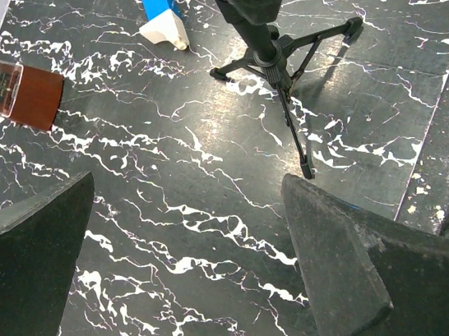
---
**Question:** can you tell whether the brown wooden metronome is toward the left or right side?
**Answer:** Left.

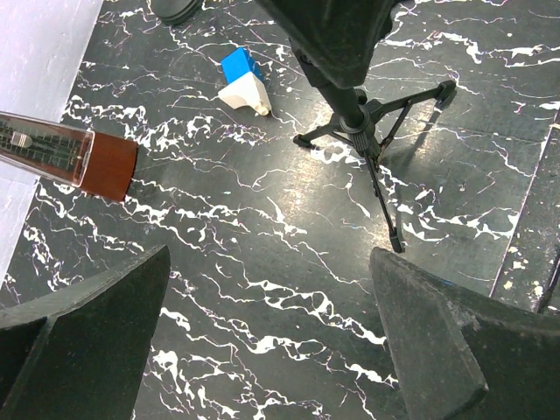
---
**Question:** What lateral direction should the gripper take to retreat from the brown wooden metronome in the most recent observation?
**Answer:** Right.

